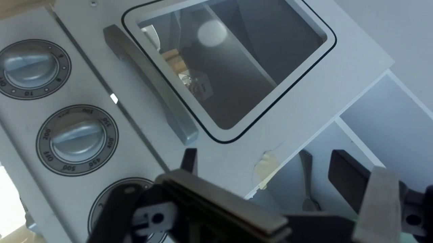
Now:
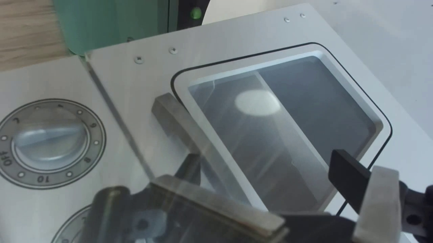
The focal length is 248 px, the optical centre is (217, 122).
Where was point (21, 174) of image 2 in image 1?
[12, 91]
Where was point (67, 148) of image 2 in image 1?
[42, 71]
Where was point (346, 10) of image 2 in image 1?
out of view
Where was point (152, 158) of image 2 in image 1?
[108, 76]
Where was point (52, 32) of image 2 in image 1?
hidden
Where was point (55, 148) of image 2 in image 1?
[33, 72]
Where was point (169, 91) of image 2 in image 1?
[118, 25]
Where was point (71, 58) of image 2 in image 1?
[39, 9]
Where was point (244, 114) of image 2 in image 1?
[192, 41]
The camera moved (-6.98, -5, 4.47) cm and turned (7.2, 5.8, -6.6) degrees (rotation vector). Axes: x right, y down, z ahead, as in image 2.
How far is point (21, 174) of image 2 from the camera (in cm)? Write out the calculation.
In image 1: (12, 91)
Lens distortion: small
With the camera's turn undone = (12, 91) rotated by (-7.2, -5.8, 6.6) degrees = (-27, 94)
Shift in y = 94 - 174 = -80 px
Pixels from centre = 94 - 122 = -28 px
Depth = (focal length * move down - pixels from centre * move ahead) / shift = (248 * (-5) - (-28) * 4.47) / (-80) = (-1240 - (-125.16)) / (-80) = -1114.84 / (-80) = 13.9 cm
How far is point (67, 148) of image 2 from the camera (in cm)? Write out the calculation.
In image 1: (42, 71)
Lens distortion: small
With the camera's turn undone = (42, 71) rotated by (-7.2, -5.8, 6.6) degrees = (12, 78)
Shift in y = 78 - 148 = -70 px
Pixels from centre = 78 - 122 = -44 px
Depth = (focal length * move down - pixels from centre * move ahead) / shift = (248 * (-5) - (-44) * 4.47) / (-70) = (-1240 - (-196.68)) / (-70) = -1043.32 / (-70) = 14.9 cm
